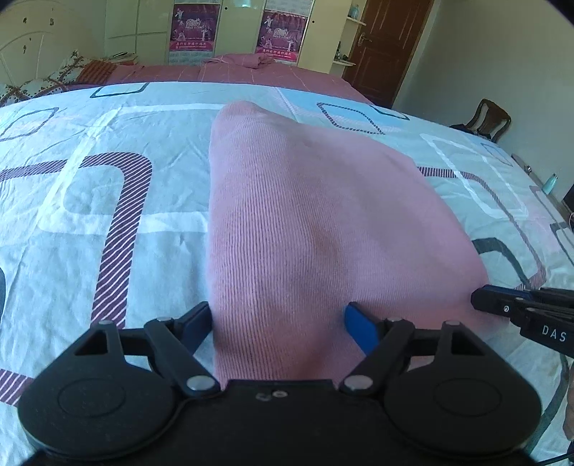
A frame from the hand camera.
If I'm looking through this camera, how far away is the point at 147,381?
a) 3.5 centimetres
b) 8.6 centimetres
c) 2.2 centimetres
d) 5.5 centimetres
d)
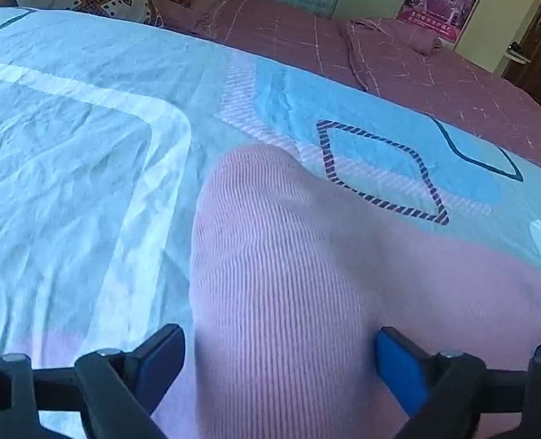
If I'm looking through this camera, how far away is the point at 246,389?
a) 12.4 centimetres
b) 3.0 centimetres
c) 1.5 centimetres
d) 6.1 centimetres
a)
